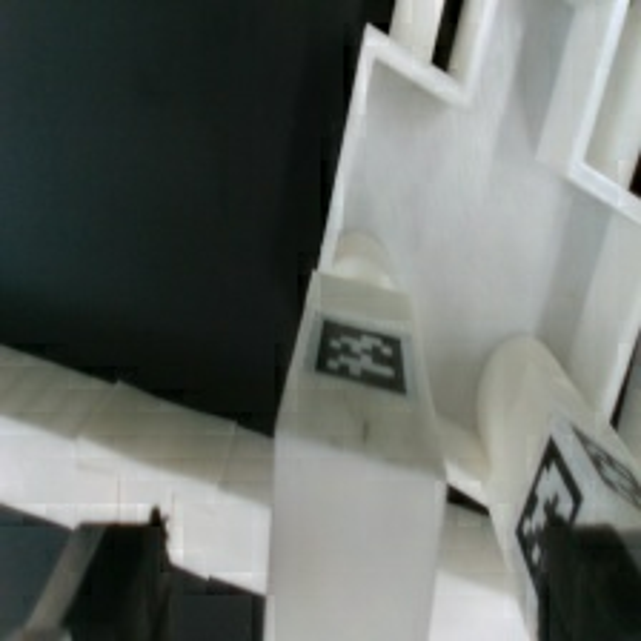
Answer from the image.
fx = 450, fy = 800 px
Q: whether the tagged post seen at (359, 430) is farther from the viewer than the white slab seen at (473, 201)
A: nope
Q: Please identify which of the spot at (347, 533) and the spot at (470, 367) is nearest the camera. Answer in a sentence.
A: Between the spot at (347, 533) and the spot at (470, 367), the lens is nearest to the spot at (347, 533).
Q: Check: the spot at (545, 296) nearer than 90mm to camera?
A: nope
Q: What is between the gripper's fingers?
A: A white block with a tag
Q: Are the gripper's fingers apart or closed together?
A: The gripper's fingers are apart.
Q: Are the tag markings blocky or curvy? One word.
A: Blocky
